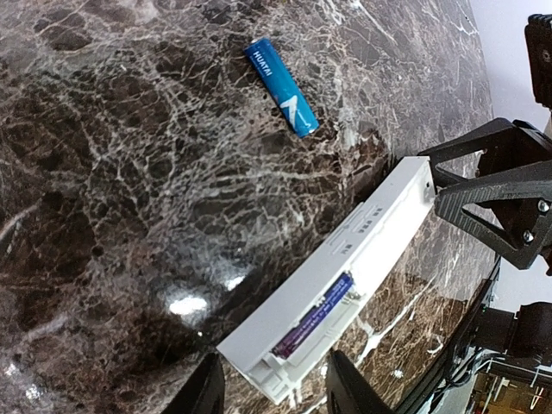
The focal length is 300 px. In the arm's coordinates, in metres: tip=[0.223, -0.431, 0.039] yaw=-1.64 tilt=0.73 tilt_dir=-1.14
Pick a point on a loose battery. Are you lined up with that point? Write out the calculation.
Loose battery: at (280, 86)
Where the gripper would land if lowered straight down: (263, 356)
Offset right in the image ~ 0.018 m
Offset up in the image ~ 0.098 m
Image right, in the arm's axes = (cos(yaw), sin(yaw)) = (cos(-1.64), sin(-1.64)) = (-0.069, -0.998)
Image up, in the arm's axes = (-sin(yaw), cos(yaw)) = (0.998, -0.069)
Move = offset right * image right + offset up * image up = 0.018 * (-0.069, -0.998) + 0.098 * (0.998, -0.069) = (0.097, -0.025) m
Goal = tip + move = (0.223, -0.431) + (0.097, -0.025) = (0.320, -0.456) m
Distance to move = sqrt(0.097**2 + (-0.025)**2) = 0.100 m
Lined up (within 0.02 m)? 0.100 >= 0.02, so no
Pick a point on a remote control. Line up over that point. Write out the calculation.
Remote control: at (345, 276)
Where the gripper would land if lowered straight down: (263, 356)
Offset right in the image ~ 0.041 m
Offset up in the image ~ 0.023 m
Image right, in the arm's axes = (cos(yaw), sin(yaw)) = (cos(-1.64), sin(-1.64)) = (-0.069, -0.998)
Image up, in the arm's axes = (-sin(yaw), cos(yaw)) = (0.998, -0.069)
Move = offset right * image right + offset up * image up = 0.041 * (-0.069, -0.998) + 0.023 * (0.998, -0.069) = (0.020, -0.043) m
Goal = tip + move = (0.223, -0.431) + (0.020, -0.043) = (0.243, -0.474) m
Distance to move = sqrt(0.020**2 + (-0.043)**2) = 0.047 m
Already lined up (within 0.02 m)? 0.047 >= 0.02, so no
